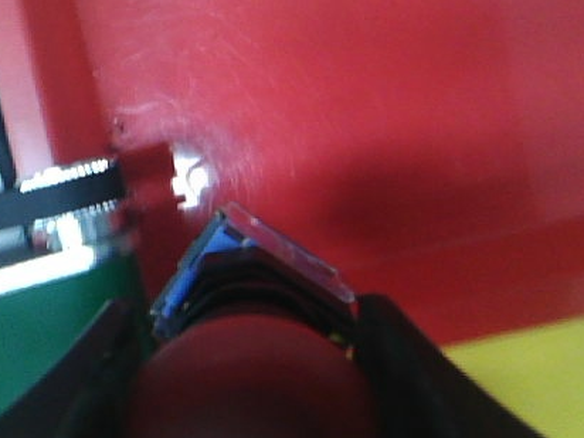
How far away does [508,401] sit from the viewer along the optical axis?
256 mm

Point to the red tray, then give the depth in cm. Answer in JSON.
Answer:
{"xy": [393, 24], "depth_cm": 24.1}

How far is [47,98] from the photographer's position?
0.21 metres

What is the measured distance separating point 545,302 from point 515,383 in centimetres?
4.8

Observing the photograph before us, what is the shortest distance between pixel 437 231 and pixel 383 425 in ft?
0.50

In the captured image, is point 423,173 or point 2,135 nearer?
point 2,135

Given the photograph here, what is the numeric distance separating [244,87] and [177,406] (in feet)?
0.53

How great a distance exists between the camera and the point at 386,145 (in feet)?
0.80

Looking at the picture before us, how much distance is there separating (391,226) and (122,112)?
0.332 ft

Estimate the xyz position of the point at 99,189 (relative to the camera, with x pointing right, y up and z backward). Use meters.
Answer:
(-0.049, 0.008, -0.176)

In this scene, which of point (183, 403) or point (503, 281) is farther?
point (503, 281)

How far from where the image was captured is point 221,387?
9.4cm

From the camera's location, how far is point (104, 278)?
7.01 inches

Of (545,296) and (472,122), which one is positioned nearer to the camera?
(545,296)

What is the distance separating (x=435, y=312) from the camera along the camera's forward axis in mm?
218

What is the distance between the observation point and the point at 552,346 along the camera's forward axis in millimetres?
254

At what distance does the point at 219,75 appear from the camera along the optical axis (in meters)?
0.24

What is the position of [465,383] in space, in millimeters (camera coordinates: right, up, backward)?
(21, -20, -90)
